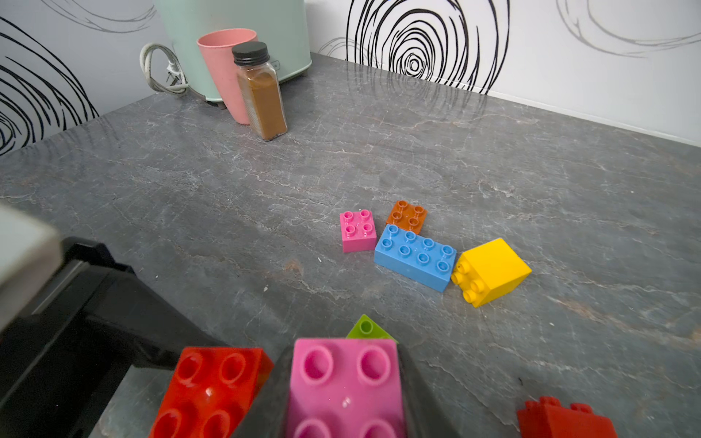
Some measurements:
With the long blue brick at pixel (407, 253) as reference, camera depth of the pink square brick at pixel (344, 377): closer.
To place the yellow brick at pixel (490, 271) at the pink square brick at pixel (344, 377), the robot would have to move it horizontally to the left in the image.
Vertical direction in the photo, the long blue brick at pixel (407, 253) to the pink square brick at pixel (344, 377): down.
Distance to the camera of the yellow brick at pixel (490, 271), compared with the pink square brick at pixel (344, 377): farther.
